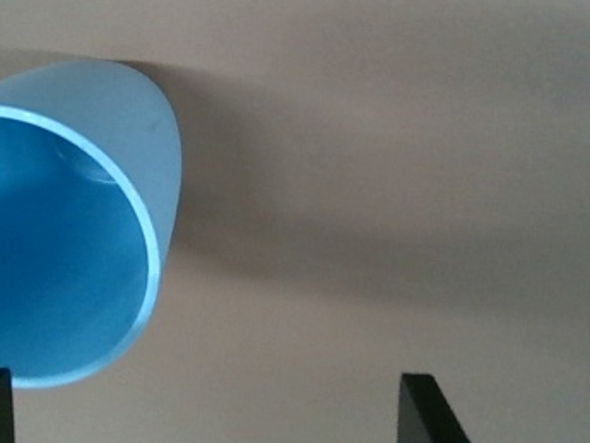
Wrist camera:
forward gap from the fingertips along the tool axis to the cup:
7.6 cm
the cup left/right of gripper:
left
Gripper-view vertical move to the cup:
up
